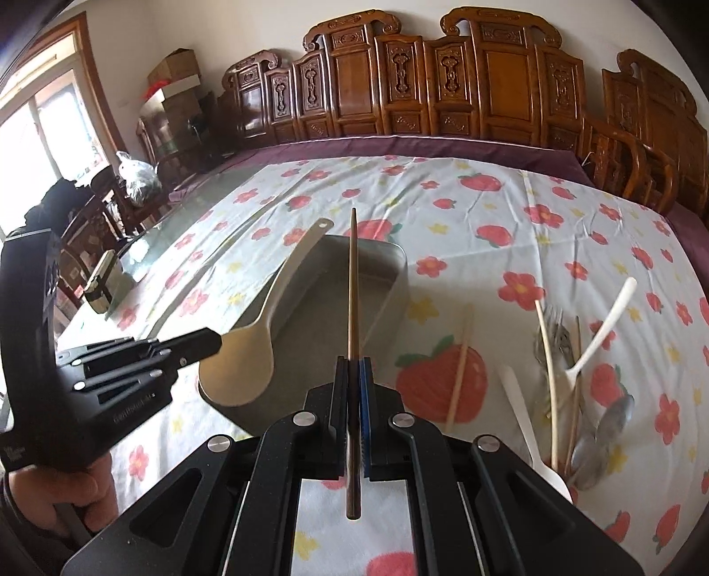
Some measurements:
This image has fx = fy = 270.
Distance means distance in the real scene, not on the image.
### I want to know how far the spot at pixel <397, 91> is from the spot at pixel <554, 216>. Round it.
~101 cm

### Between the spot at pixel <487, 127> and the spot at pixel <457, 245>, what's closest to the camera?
Going with the spot at pixel <457, 245>.

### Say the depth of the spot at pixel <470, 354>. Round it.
22 cm or so.

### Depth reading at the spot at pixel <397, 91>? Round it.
Around 94 cm.

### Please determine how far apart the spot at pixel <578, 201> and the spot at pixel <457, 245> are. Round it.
approx 30 cm

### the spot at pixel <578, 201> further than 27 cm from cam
yes

